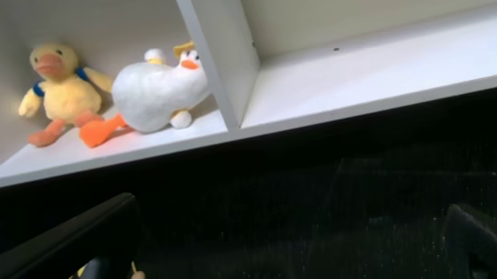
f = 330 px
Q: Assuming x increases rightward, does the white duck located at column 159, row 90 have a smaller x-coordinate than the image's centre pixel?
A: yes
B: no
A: A: yes
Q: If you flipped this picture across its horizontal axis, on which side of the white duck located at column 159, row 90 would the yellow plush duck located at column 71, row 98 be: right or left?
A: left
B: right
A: A: left
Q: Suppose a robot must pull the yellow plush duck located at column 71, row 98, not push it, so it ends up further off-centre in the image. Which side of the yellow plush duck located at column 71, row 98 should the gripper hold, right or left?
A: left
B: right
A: A: left
